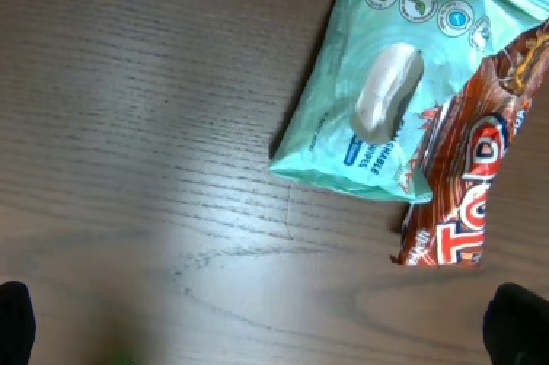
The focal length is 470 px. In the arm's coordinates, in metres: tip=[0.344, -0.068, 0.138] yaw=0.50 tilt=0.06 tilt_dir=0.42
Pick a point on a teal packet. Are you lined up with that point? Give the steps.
Teal packet: pixel (431, 10)
Where the gripper would land: (237, 75)
Error right in the image ≈ 0.073 m
Error up in the image ≈ 0.038 m
Image right, in the arm's axes = (cos(yaw), sin(yaw)) = (cos(0.50), sin(0.50)) = (0.878, 0.479)
Image up, in the arm's axes = (-sin(yaw), cos(yaw)) = (-0.479, 0.878)
Move = error right * image right + error up * image up = 0.073 * (0.878, 0.479) + 0.038 * (-0.479, 0.878) = (0.046, 0.068) m
New position = tip + move = (0.344, -0.068) + (0.046, 0.068) = (0.390, 0.000) m
Length of the move = sqrt(0.046^2 + 0.068^2) = 0.082 m
Lined up (within 0.02 m)? 0.082 >= 0.02, so no
